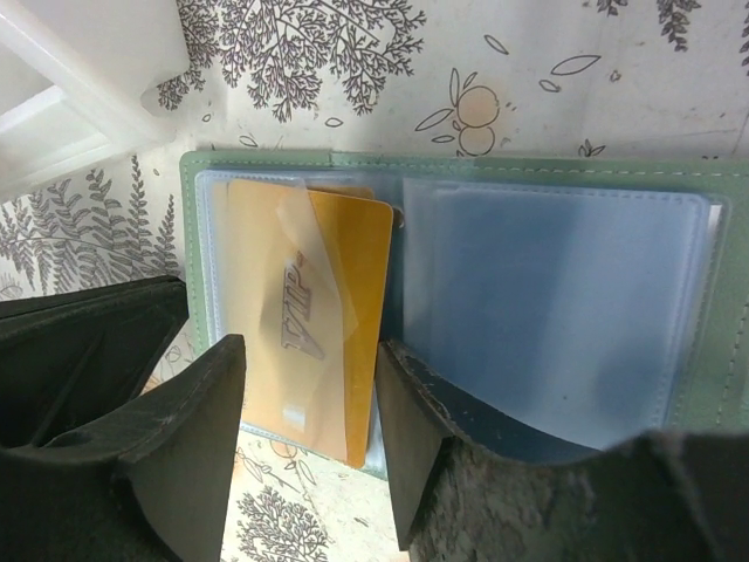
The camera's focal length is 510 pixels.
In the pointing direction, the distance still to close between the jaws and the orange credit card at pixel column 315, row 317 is 0.008 m.
